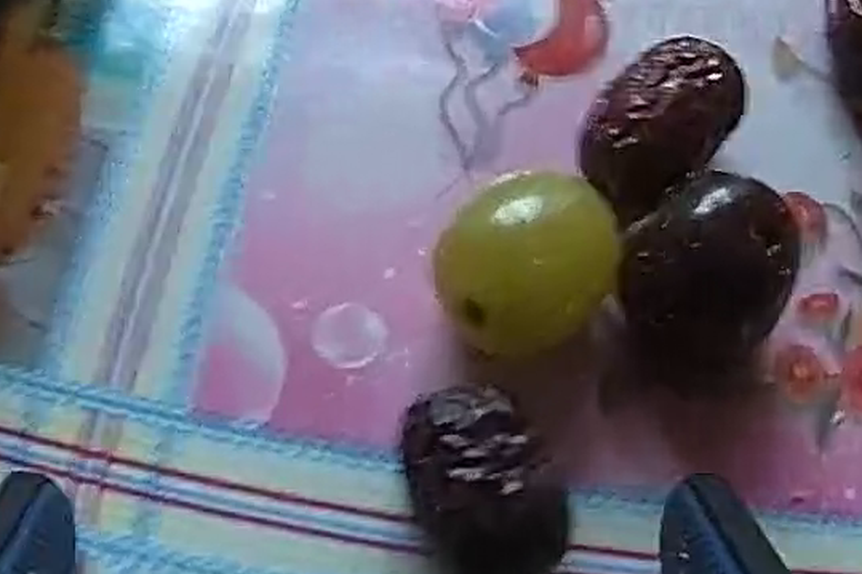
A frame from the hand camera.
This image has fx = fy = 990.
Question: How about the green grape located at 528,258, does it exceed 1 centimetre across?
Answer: yes

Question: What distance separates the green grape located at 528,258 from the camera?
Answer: 12.3 centimetres

